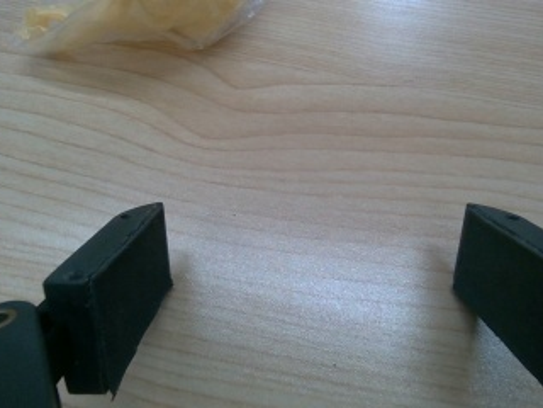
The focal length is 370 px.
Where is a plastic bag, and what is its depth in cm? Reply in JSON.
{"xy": [190, 22], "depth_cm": 13.8}
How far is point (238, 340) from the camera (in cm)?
9.7
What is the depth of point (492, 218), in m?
0.08
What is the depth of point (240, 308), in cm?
10.1
